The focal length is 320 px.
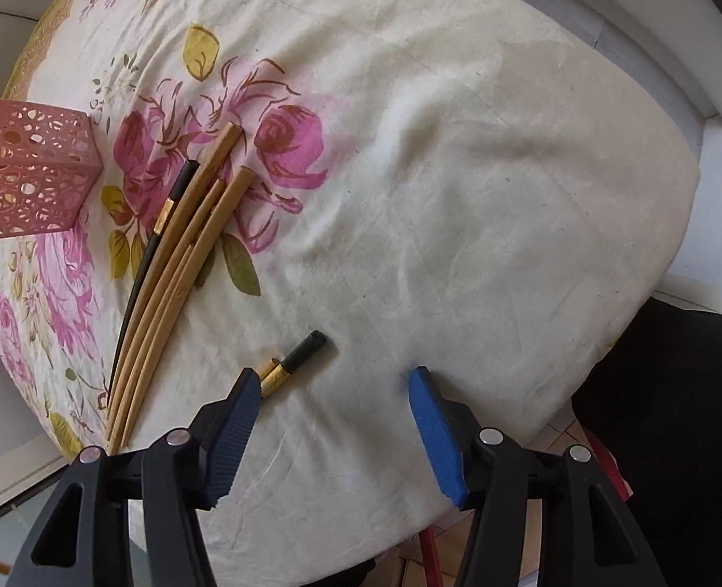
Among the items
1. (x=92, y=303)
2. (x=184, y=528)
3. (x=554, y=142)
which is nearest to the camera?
(x=184, y=528)

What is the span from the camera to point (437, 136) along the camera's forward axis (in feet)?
0.344

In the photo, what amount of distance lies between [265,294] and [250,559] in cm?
21.8

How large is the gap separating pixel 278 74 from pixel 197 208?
0.241 feet

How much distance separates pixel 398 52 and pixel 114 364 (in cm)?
24.2

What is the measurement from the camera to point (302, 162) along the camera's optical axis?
4.66 inches

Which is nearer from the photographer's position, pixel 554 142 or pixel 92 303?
pixel 554 142

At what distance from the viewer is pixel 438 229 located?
0.366 ft

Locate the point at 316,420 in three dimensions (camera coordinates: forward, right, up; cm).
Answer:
(13.7, -2.0, -5.8)

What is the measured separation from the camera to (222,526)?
174mm

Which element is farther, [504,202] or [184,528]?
[504,202]

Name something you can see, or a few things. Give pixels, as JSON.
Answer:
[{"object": "basket", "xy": [24, 171]}, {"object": "gold band", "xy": [275, 379]}]

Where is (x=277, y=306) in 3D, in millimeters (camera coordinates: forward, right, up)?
(132, -35, -5)

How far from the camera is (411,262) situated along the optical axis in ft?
0.380

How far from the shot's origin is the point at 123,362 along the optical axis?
0.533ft

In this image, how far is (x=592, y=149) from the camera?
0.295 ft

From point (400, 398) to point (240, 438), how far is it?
6.5cm

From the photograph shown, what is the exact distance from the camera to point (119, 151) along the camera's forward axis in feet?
0.460
